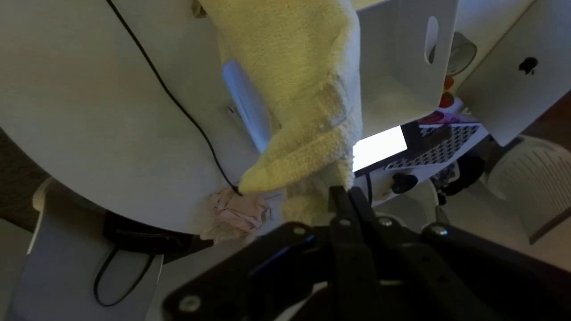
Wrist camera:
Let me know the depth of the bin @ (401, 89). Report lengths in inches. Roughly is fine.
About 30 inches
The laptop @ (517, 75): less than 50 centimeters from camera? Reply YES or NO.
NO
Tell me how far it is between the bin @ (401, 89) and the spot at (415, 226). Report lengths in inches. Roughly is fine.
About 54 inches
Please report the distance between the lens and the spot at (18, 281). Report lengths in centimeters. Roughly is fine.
About 86 centimeters
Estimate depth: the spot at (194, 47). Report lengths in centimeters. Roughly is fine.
About 62 centimeters
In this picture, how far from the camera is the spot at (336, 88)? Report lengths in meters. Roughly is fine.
About 0.16 meters
